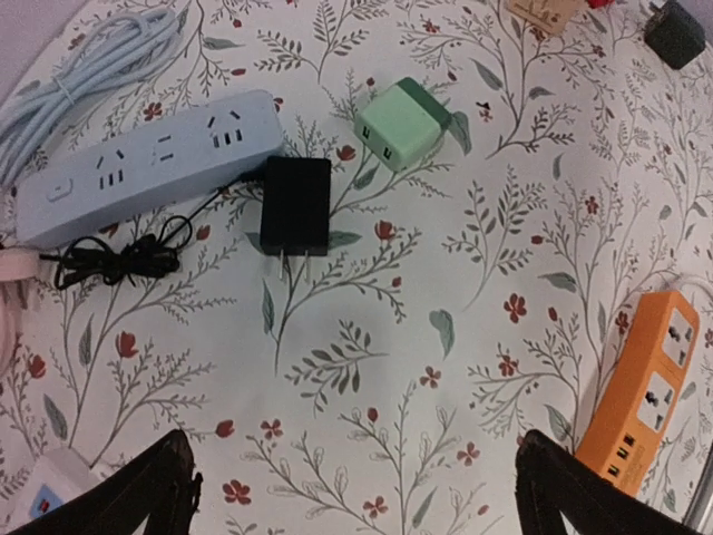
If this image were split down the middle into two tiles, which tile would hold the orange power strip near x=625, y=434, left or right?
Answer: Right
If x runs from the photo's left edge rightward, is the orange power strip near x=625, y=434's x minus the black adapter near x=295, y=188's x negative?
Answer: No
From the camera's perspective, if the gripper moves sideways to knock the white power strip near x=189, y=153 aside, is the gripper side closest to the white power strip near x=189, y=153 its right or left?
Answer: Left
